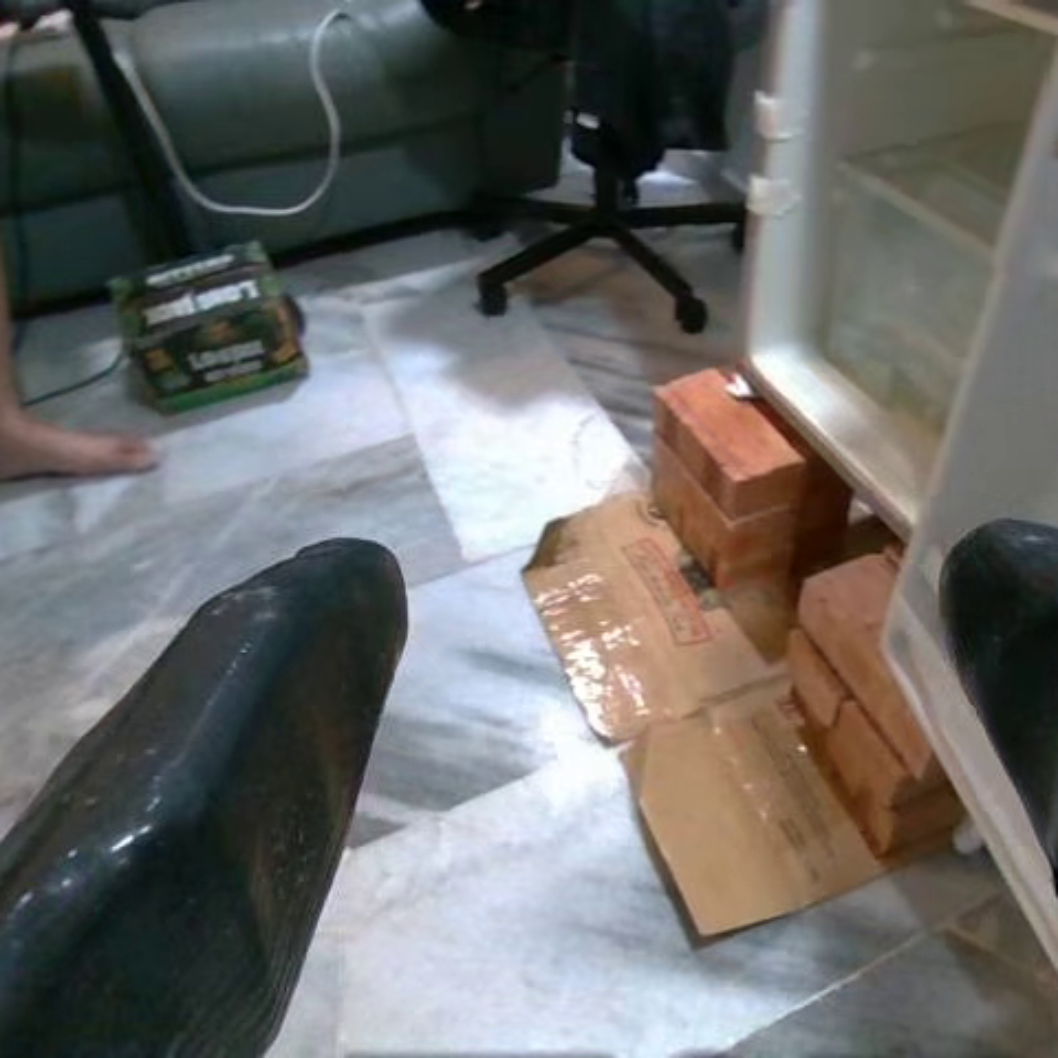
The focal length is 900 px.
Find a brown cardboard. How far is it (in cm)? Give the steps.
Location: (752, 832)
Edges: (703, 712), (796, 910)
Size in the image = √((796 - 703)² + (910 - 712)²) = 219 px
Real size ≈ 22.0 cm
Depth = focal length × real size / size in the image = 900 × 22.0 / 219 = 90.4 cm
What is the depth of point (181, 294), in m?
1.344
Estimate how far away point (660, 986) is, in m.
0.780
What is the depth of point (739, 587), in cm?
108.2
